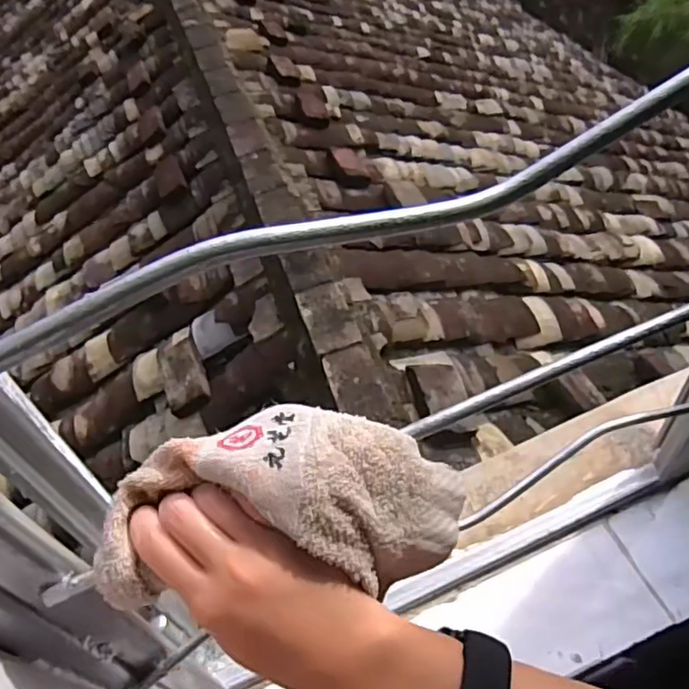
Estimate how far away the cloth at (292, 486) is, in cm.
29.9
